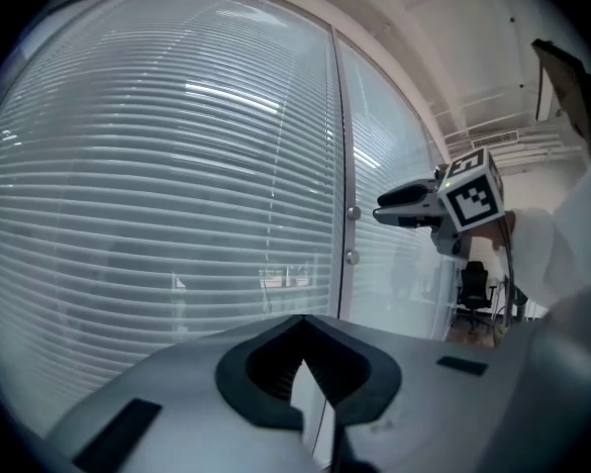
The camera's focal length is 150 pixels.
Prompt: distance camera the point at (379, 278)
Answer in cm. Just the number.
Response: 41.2

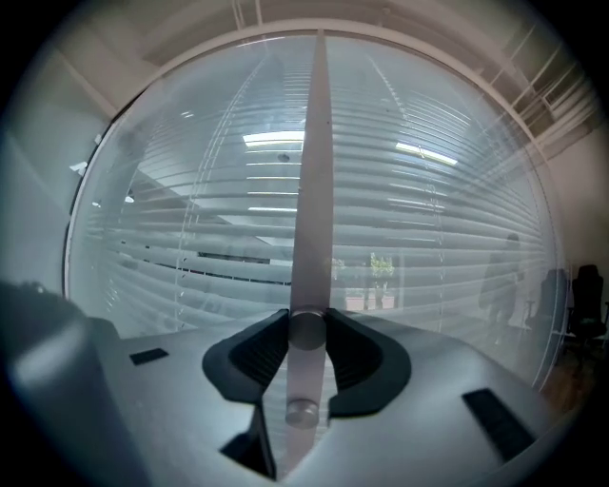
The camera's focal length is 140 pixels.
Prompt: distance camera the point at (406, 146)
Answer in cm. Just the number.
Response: 17.1

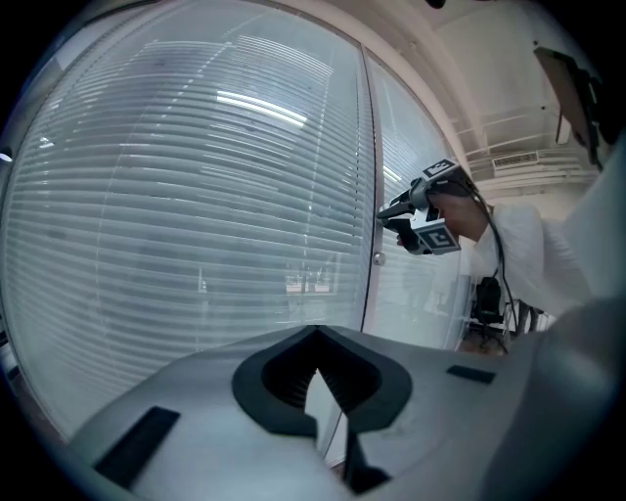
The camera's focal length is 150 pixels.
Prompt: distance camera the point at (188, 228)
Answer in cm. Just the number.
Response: 18.3

